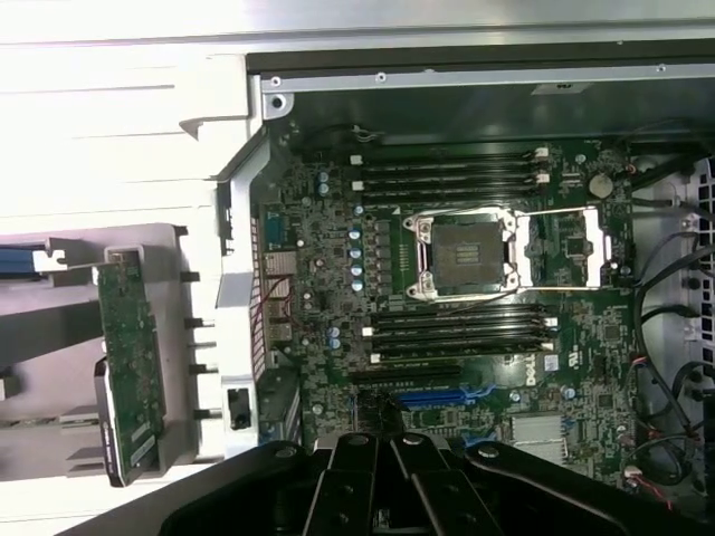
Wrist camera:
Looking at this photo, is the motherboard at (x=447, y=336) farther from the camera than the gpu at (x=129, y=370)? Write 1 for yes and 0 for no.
1
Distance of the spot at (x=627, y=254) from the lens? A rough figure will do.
36 cm
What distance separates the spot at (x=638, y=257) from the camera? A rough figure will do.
37 cm
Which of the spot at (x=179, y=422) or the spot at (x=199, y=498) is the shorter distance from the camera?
The spot at (x=199, y=498)
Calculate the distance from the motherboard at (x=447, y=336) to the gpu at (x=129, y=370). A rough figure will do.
24 cm
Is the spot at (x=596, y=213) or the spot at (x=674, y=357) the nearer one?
The spot at (x=596, y=213)
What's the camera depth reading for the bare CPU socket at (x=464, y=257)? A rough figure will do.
36 cm
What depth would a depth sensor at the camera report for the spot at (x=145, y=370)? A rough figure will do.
33 cm
